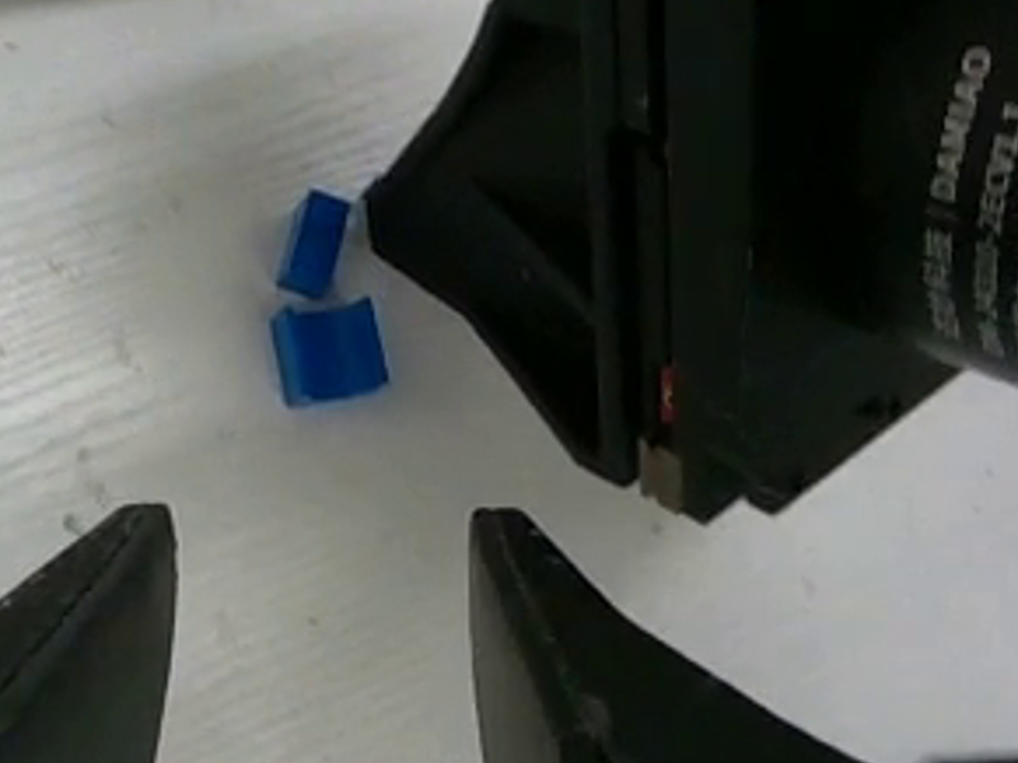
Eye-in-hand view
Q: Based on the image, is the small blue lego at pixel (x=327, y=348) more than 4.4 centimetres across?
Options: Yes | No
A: No
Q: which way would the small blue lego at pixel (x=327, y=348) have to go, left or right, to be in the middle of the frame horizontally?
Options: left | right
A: right
